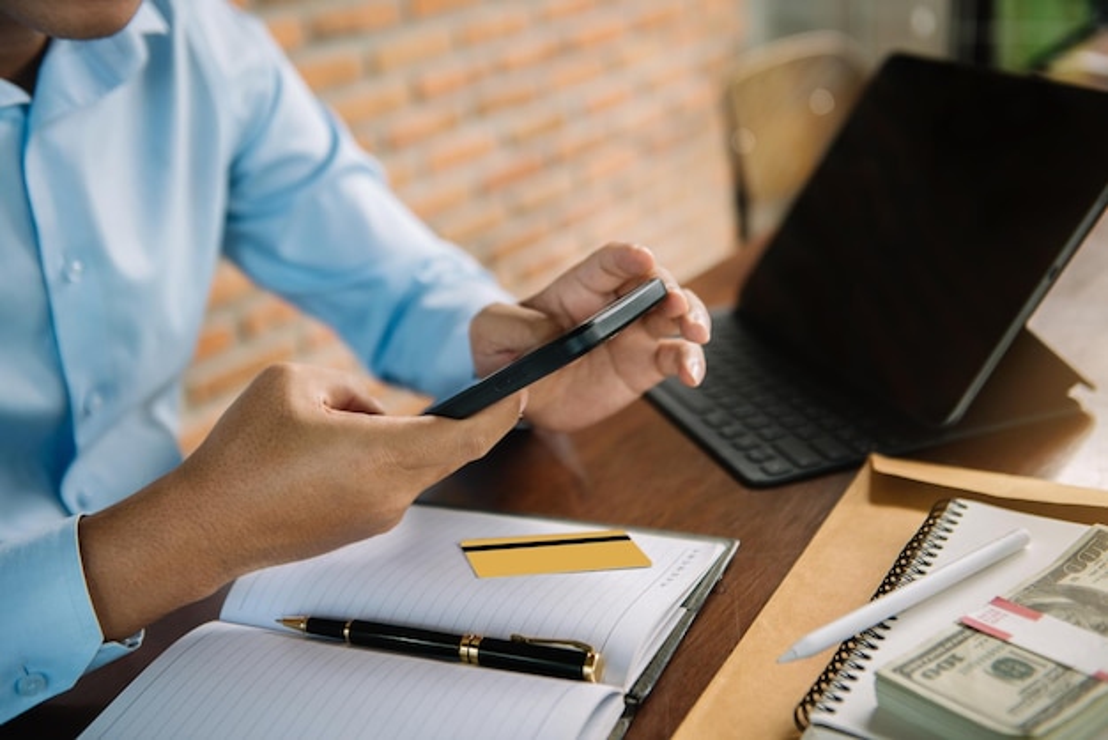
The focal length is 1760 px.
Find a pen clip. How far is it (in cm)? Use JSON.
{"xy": [556, 643], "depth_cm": 75.2}
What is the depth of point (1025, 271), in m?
0.904
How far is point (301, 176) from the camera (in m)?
1.169
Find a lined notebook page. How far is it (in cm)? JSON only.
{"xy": [473, 602], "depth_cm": 78.6}
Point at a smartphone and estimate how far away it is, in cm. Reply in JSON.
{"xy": [553, 353], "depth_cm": 75.7}
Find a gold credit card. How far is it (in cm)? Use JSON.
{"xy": [553, 553], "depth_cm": 82.4}
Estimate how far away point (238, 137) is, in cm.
114.8
